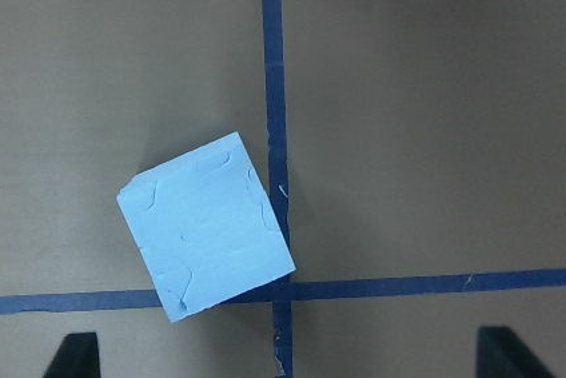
Lining up the fingers on the block at x=207, y=226 means moving them 1.0 inches left and 0.0 inches up.
The along-axis distance from the fingertips to the block at x=207, y=226 works out to 4.2 inches.
